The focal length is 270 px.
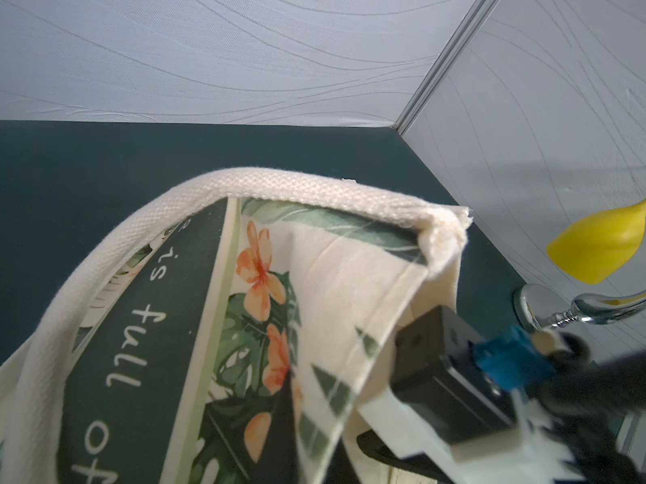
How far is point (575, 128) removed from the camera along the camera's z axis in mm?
542

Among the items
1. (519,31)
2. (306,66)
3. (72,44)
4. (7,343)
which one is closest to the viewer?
(7,343)

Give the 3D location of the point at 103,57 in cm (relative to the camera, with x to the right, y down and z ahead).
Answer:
(-30.0, -23.7, 33.9)

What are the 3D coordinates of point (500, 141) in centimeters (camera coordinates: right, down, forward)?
(39.4, -21.2, 63.8)

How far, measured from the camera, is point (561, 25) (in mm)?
529

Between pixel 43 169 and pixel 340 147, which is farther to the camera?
pixel 340 147

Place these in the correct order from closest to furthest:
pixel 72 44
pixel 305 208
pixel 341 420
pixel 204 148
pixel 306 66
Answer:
pixel 341 420, pixel 305 208, pixel 72 44, pixel 204 148, pixel 306 66

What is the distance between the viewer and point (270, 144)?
524 millimetres

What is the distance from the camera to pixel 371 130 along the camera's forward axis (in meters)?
0.726

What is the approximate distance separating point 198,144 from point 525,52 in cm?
66.8

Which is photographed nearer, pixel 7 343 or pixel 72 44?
pixel 7 343

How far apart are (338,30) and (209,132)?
0.943ft

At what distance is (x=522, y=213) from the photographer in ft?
2.070

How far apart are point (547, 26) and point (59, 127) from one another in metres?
0.862

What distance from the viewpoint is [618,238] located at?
1.376ft

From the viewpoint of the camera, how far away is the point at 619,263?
1.411ft

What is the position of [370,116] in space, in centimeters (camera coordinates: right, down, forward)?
(11.8, -30.4, 70.3)

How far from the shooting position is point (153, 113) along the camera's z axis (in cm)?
42.6

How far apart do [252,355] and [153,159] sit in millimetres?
409

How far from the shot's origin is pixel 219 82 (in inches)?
17.49

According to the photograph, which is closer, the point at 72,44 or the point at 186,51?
the point at 72,44

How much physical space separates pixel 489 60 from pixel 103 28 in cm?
72.8

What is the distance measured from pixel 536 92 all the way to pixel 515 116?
0.049 meters
